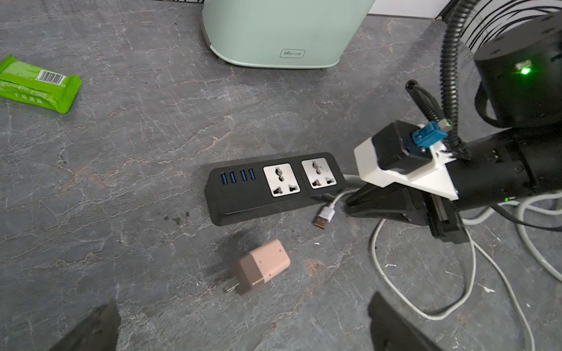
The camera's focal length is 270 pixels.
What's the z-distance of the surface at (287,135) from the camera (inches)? 14.7 inches
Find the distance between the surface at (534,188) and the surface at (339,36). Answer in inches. 10.9 inches
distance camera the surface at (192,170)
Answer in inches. 11.6 inches
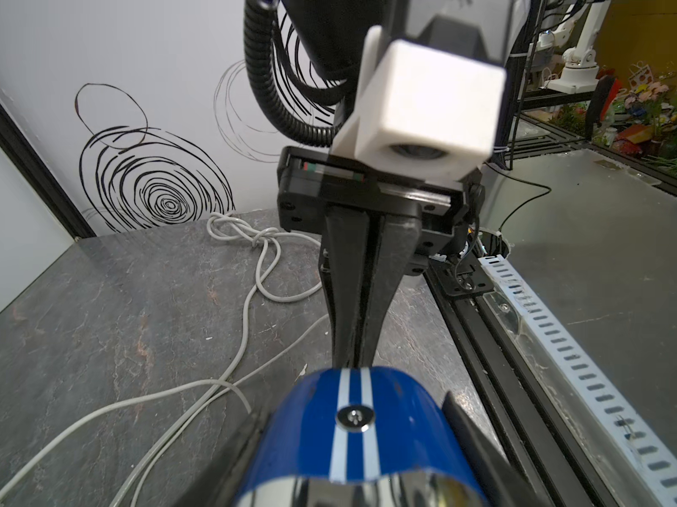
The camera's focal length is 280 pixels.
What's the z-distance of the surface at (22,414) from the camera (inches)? 14.1 inches
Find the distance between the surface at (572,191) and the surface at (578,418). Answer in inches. 18.5 inches
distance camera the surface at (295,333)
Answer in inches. 15.2 inches
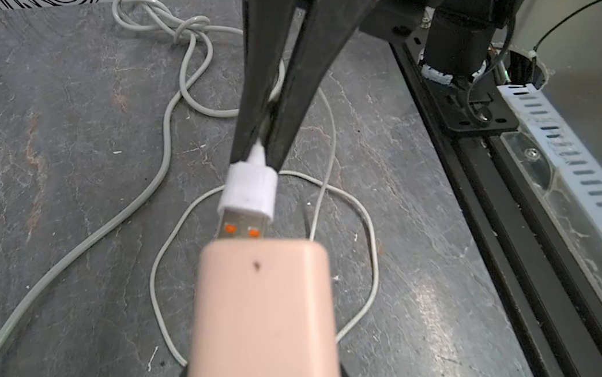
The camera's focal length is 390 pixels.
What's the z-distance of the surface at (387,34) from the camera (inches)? 6.4 inches
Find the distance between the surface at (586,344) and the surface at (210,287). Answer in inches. 12.0 inches
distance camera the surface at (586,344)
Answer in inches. 11.2 inches
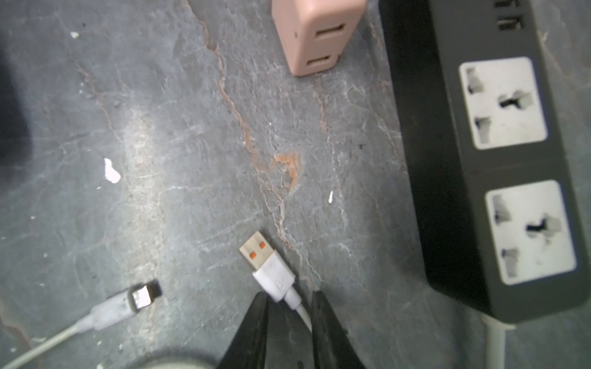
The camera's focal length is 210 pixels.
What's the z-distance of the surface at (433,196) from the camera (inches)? 3.8 inches
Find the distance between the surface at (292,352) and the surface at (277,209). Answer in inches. 2.5 inches
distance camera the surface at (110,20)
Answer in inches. 4.0 inches
